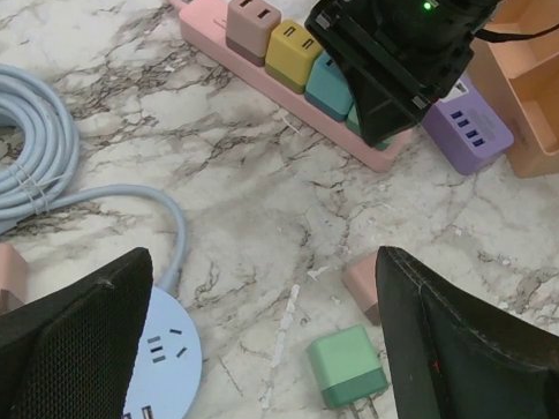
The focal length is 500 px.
Which should be considered farther from the gripper's fingertips, the green plug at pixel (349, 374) or the pink power strip at pixel (203, 15)?
Answer: the pink power strip
From the viewpoint of the camera, is the purple power strip at pixel (471, 136) to the right or left of the green plug?
Answer: right
To place the purple power strip at pixel (471, 136) at the green plug, would a person move it down or up in the picture?
Answer: down
